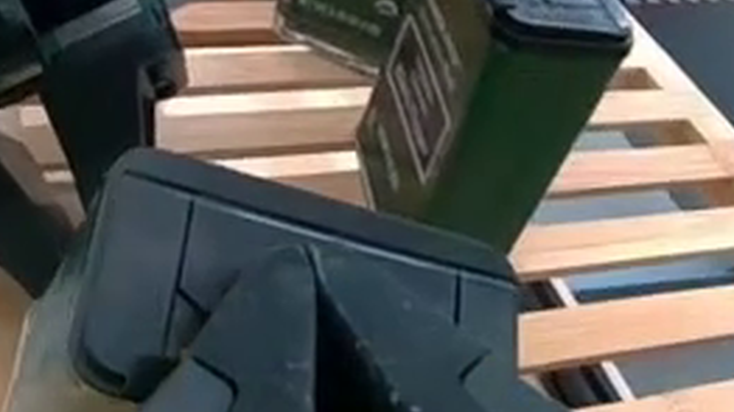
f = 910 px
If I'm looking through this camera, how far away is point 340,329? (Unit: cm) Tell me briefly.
Depth: 8 cm.
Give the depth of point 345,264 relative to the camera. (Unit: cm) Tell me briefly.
Somewhere near 10 cm.
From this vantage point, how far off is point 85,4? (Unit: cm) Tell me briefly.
Somewhere near 16 cm.
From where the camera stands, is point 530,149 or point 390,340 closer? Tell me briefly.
Point 390,340.
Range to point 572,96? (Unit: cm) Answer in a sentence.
It's roughly 20 cm from the lens.
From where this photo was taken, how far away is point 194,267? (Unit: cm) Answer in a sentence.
The camera is 11 cm from point 194,267.
